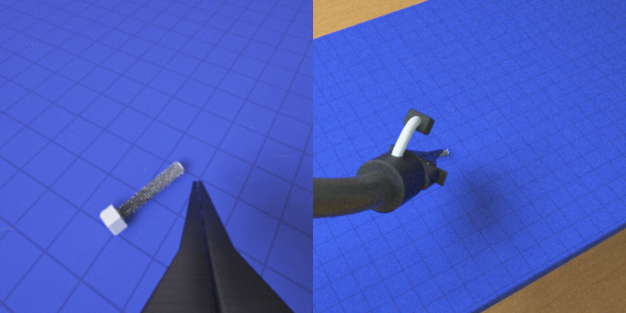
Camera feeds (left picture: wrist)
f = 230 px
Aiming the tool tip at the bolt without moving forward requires 5.3 cm to the left and 4.3 cm down.
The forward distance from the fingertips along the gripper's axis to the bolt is 2.6 cm.
